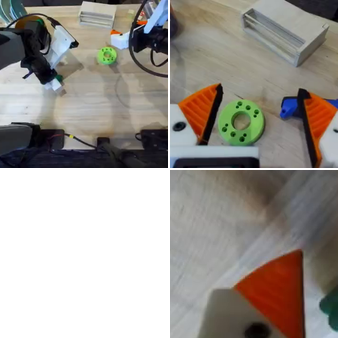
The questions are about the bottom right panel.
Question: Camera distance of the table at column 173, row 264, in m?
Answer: ~0.230 m.

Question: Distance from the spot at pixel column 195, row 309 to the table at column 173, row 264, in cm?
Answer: ~3.9 cm.

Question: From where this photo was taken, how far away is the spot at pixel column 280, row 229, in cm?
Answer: ~20.2 cm.

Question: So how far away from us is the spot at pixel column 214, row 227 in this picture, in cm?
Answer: ~21.0 cm.

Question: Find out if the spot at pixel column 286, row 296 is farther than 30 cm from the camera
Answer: No.

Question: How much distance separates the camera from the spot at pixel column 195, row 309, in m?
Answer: ~0.248 m.

